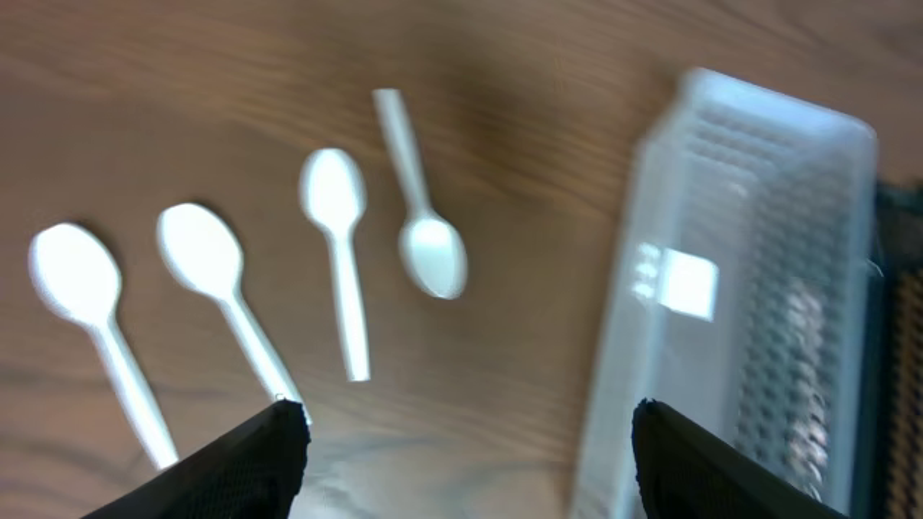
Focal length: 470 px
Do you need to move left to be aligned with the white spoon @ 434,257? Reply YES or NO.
YES
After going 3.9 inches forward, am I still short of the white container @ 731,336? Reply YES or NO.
YES
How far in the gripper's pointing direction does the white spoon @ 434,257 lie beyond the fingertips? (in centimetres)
22.8 centimetres
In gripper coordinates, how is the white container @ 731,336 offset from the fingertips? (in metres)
0.208 metres to the right / 0.141 metres down / 0.229 metres forward
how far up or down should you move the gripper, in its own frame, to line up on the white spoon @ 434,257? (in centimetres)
7.2 centimetres down
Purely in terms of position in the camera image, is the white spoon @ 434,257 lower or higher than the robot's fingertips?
higher
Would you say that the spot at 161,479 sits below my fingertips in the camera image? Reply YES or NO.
YES
